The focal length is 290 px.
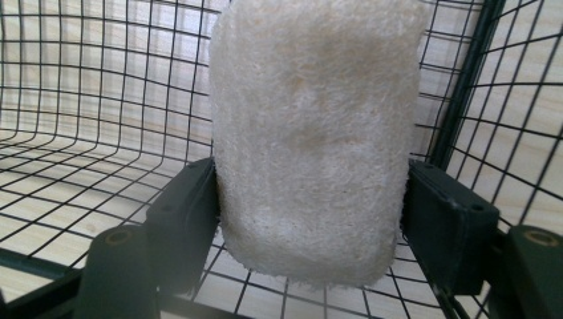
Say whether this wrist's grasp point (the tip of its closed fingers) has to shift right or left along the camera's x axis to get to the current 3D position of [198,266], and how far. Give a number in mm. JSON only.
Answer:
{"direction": "left", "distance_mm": 31}

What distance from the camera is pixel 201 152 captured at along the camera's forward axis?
0.154 metres

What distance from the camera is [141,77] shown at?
150mm

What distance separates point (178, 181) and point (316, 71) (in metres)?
0.050

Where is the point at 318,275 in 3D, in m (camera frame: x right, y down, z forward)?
(0.011, 0.033, 0.083)

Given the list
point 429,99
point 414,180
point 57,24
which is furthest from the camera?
point 57,24

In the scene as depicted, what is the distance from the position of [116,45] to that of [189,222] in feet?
0.410

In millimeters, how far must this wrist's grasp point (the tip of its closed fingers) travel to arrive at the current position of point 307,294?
88

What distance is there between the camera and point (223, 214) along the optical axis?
0.089 m

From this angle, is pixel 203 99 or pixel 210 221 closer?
pixel 210 221

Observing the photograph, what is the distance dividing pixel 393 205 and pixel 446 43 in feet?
0.287

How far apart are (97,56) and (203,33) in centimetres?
6.2

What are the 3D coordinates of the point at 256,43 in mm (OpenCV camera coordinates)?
(-5, -25, 62)

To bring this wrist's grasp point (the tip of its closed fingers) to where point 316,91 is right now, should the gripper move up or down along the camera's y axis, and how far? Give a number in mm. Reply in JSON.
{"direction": "up", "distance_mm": 22}

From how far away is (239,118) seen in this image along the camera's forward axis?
70 millimetres

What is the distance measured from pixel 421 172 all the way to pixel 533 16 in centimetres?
9.0

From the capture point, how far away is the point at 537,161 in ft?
0.422

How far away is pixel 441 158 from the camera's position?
133 mm

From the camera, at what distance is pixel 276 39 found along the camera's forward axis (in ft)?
0.199

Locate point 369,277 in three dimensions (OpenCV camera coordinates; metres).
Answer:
(0.026, 0.034, 0.084)

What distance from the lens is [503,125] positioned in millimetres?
93

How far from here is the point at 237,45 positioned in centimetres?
6.4

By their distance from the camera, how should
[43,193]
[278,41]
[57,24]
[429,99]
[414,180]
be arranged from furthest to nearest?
[43,193] → [57,24] → [429,99] → [414,180] → [278,41]

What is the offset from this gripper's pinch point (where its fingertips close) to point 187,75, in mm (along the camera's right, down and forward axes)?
(-56, -49, 33)

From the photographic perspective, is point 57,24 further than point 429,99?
Yes

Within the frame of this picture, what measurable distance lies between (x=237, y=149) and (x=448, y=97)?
0.105 m
